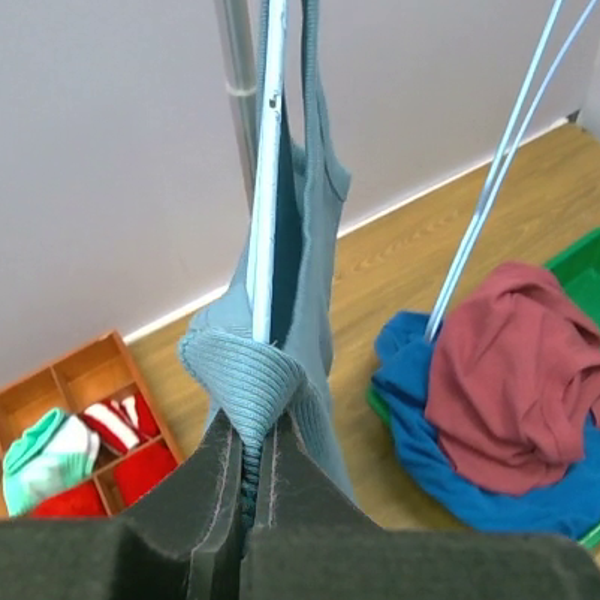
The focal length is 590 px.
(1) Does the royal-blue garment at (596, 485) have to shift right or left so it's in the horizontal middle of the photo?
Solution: left
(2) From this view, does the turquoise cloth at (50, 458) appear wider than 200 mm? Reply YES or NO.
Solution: NO
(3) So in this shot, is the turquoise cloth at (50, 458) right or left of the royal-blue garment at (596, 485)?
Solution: left
